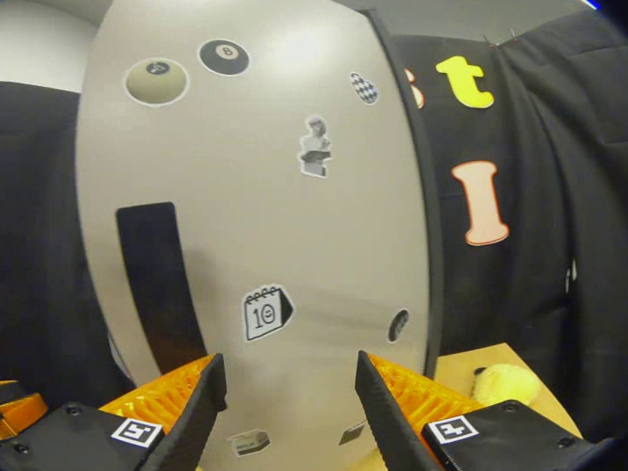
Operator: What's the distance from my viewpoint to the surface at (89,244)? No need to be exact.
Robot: It's roughly 4 inches from the lens.
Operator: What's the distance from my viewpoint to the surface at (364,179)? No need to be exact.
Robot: It's roughly 10 inches from the lens.
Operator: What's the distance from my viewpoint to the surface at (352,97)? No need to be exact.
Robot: It's roughly 10 inches from the lens.
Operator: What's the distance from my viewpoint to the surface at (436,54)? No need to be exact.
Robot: It's roughly 31 inches from the lens.
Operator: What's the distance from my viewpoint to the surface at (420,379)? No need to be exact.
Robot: It's roughly 4 inches from the lens.
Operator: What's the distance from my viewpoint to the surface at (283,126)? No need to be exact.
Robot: It's roughly 7 inches from the lens.
